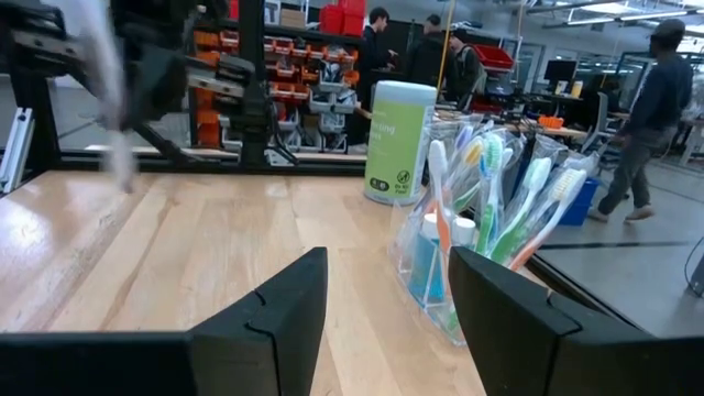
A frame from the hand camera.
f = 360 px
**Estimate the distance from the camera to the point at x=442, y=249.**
The distance from the camera to the point at x=442, y=249 is 0.33 metres.

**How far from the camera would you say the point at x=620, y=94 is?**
From the viewpoint of this photo, the point at x=620, y=94 is 4.64 metres away.

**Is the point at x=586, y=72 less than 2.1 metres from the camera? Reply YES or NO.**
NO

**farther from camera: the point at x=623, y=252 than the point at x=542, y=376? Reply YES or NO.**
YES

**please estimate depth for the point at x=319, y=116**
Judging by eye, the point at x=319, y=116 is 2.45 metres from the camera.

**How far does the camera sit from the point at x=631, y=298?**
Measured from the camera, the point at x=631, y=298 is 2.02 metres away.

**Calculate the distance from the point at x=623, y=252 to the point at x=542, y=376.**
The point at x=623, y=252 and the point at x=542, y=376 sit about 3.17 metres from each other.

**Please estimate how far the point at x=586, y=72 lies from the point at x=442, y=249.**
The straight-line distance between the point at x=586, y=72 and the point at x=442, y=249 is 5.58 metres.

